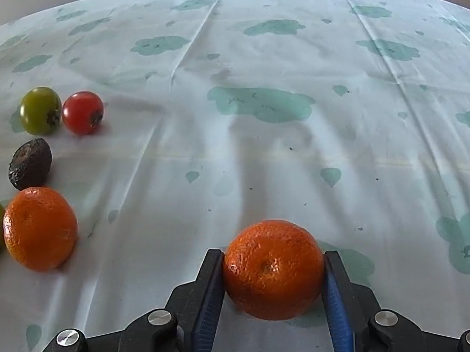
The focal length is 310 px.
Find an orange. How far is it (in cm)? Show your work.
Pixel: (274, 260)
Edges: (223, 269), (323, 269)
Size in pixels = 323 - 223 = 100 px
True size: about 3.6 cm
Distance from the camera = focal length * true size / size in pixels = 310 * 3.6 / 100 = 11.2 cm
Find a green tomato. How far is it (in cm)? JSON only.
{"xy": [39, 109], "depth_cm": 17.6}
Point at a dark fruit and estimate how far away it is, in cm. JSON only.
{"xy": [31, 162], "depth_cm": 14.7}
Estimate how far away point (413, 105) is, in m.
0.21
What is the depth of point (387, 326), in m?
0.07
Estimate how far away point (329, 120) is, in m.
0.20
